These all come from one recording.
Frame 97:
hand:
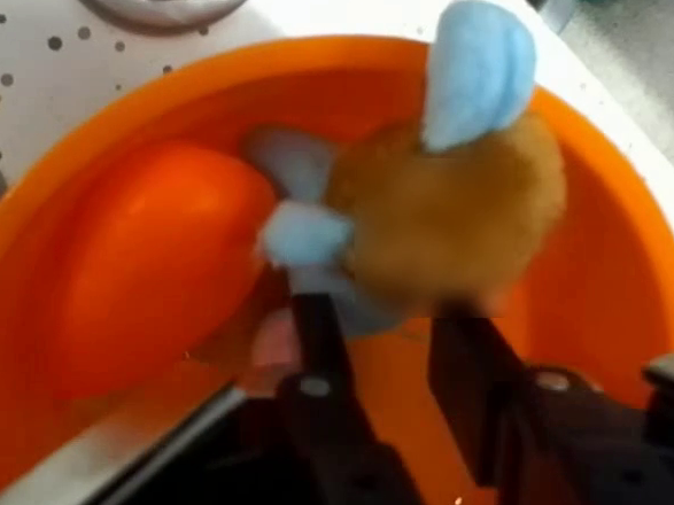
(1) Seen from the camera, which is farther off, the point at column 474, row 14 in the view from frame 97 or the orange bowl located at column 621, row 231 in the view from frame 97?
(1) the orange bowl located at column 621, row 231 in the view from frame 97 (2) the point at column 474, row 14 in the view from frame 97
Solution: 1
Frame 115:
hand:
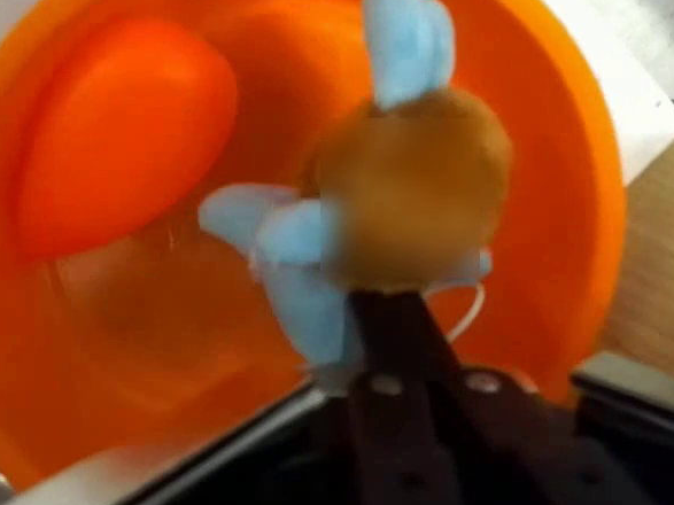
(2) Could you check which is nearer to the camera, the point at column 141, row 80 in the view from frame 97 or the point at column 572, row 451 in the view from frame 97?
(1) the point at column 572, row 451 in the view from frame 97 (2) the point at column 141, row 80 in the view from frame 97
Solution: 1
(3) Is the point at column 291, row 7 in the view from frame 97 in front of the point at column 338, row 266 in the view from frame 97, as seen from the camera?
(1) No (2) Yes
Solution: 1
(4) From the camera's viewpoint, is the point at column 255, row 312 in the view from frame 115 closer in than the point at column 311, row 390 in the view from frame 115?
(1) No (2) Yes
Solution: 1
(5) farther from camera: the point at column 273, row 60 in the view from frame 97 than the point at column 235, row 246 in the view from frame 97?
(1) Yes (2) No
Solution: 2
